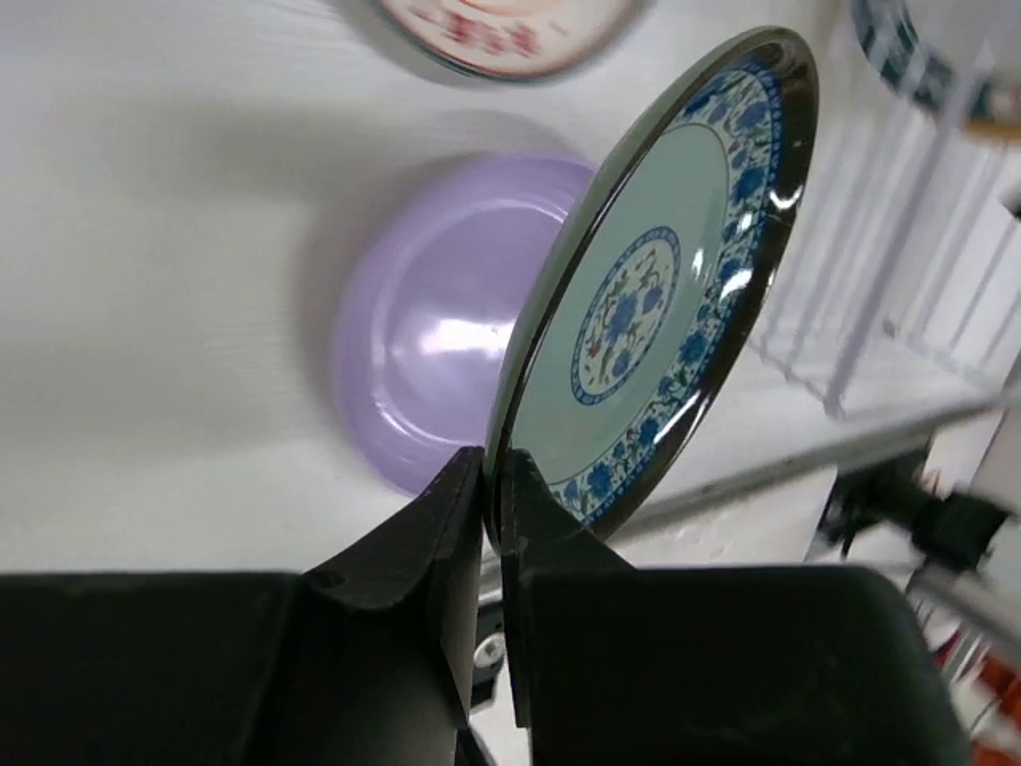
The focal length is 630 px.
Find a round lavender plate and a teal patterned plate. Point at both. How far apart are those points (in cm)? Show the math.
Round lavender plate: pixel (437, 291), depth ≈ 31.5 cm
Teal patterned plate: pixel (635, 319), depth ≈ 17.8 cm
Gap across the image ≈ 7.9 cm
Depth gap = 31.5 − 17.8 = 13.7 cm
Distance = √(gap across the image² + depth gap²) = √(7.9² + 13.7²) = 15.8 cm
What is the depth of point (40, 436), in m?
0.253
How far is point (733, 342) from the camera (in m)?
0.225
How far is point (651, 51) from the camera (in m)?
0.326
